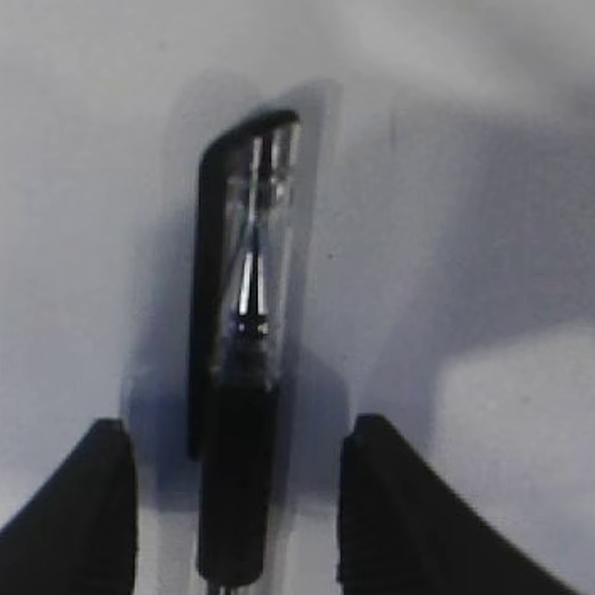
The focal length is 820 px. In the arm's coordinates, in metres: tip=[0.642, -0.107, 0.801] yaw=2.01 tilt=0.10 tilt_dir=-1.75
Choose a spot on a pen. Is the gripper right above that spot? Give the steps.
Pen: pixel (245, 385)
Going straight down, the gripper lands at: (231, 441)
Offset right in the image ≈ 0.002 m
Offset up in the image ≈ 0.010 m
Image right, in the arm's axes = (cos(yaw), sin(yaw)) = (cos(2.01), sin(2.01)) = (-0.425, 0.905)
Image up, in the arm's axes = (-sin(yaw), cos(yaw)) = (-0.905, -0.425)
Move = offset right * image right + offset up * image up = 0.002 * (-0.425, 0.905) + 0.010 * (-0.905, -0.425) = (-0.010, -0.002) m
Goal = tip + move = (0.642, -0.107) + (-0.010, -0.002) = (0.632, -0.109) m
Distance to move = sqrt((-0.010)^2 + (-0.002)^2) = 0.010 m
Lined up (within 0.02 m)? 0.010 < 0.02, so yes
